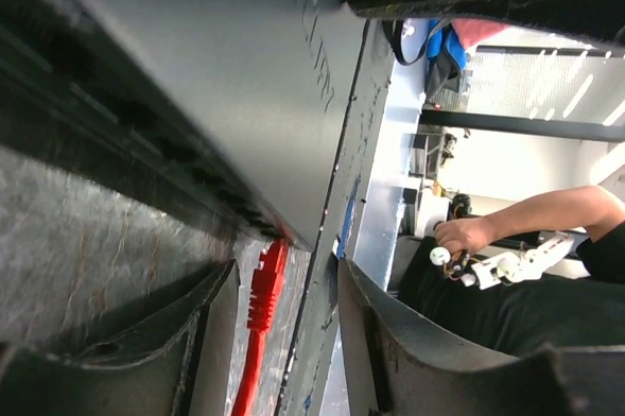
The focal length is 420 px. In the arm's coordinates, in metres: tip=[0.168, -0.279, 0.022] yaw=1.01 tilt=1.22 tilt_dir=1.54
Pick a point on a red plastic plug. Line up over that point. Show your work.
Red plastic plug: at (267, 286)
Spot straight below the gripper: (273, 266)
Error right in the picture ~ -0.003 m
Error up in the picture ~ -0.007 m
Picture right, in the arm's axes = (cos(yaw), sin(yaw)) = (cos(1.01), sin(1.01)) = (0.532, 0.847)
Picture up, in the arm's axes = (-sin(yaw), cos(yaw)) = (-0.847, 0.532)
Move = error right * picture right + error up * picture up = -0.003 * (0.532, 0.847) + (-0.007) * (-0.847, 0.532) = (0.004, -0.006) m
Target = tip + move = (0.168, -0.279) + (0.004, -0.006) = (0.172, -0.285) m
Distance to move = sqrt(0.004**2 + (-0.006)**2) = 0.007 m
Already lined up (within 0.02 m)? 0.007 < 0.02, so yes
